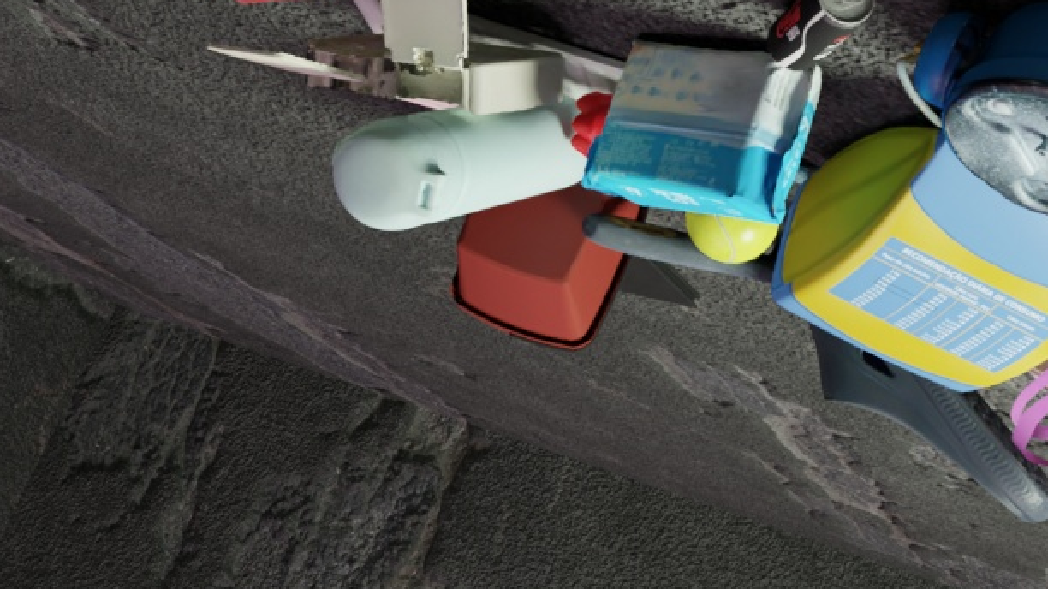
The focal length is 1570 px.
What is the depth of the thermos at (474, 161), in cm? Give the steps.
Edges: (333, 185), (569, 126)
Real span across the view: about 15.0 cm
Span in pixels = sqrt((569 - 333)^2 + (185 - 126)^2) = 243 px
Distance = focal length * real span / span in pixels = 1570 * 15.0 / 243 = 96.9 cm
